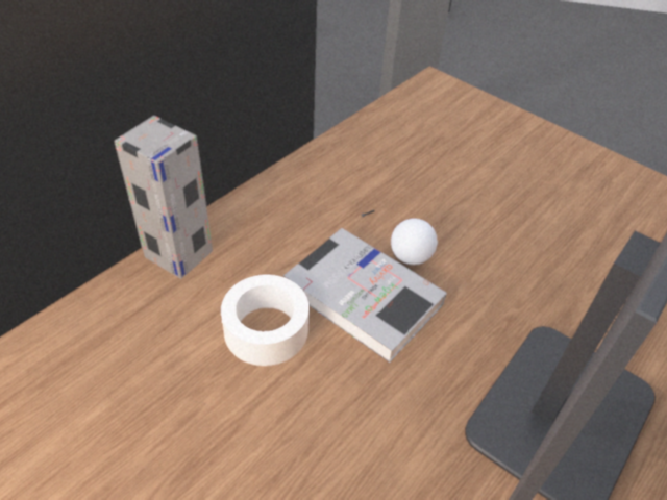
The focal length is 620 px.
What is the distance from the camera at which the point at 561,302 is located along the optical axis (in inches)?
34.89

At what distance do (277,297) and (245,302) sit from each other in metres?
0.044

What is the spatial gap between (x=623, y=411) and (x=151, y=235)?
2.134 feet

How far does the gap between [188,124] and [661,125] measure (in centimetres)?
210.2

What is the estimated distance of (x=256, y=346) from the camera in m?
0.763

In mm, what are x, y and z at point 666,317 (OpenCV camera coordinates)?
(471, 95, 876)

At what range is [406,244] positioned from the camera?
880mm

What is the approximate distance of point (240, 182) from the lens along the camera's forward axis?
1586 mm

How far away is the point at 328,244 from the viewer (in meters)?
0.909

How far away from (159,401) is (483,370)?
40.7 cm

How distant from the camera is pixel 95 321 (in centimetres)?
82.9

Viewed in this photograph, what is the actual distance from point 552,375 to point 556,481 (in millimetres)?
120

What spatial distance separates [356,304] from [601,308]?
0.330m

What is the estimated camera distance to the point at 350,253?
2.946ft

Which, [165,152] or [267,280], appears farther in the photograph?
[267,280]

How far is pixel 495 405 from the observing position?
0.757 m

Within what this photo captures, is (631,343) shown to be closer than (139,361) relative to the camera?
Yes

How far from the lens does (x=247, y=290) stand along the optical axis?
815 millimetres

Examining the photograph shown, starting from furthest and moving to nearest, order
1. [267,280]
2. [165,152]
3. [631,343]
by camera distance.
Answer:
1. [267,280]
2. [165,152]
3. [631,343]

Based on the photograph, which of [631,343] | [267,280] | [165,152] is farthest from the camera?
[267,280]

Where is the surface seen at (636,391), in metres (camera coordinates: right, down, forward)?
(0.381, 0.178, 0.779)

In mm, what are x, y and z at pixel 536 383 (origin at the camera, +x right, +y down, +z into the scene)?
(255, 169, 780)
